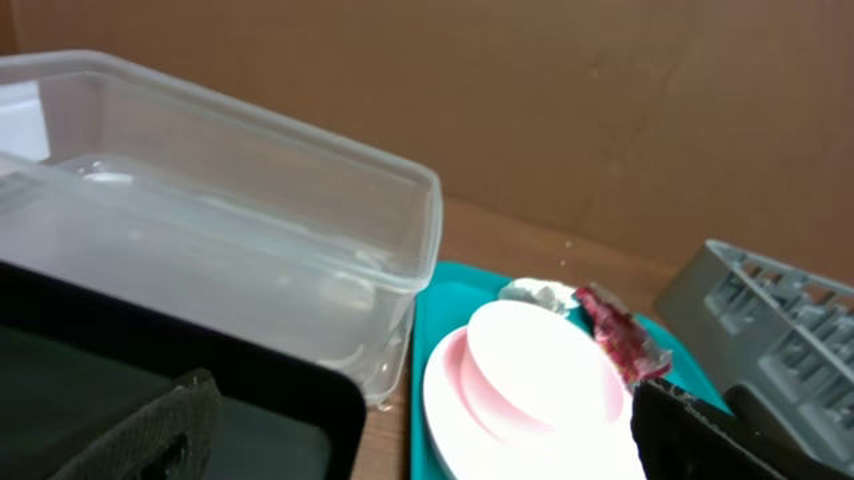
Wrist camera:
[request] Tell me the along-axis distance from the gripper's tips to the red snack wrapper at [642, 360].
A: 20.5 inches B: 8.9 inches C: 13.5 inches D: 5.9 inches
[reply] B
[request] Would the gripper have to move left or right to meet the red snack wrapper at [642, 360]?
A: right B: left
[reply] A
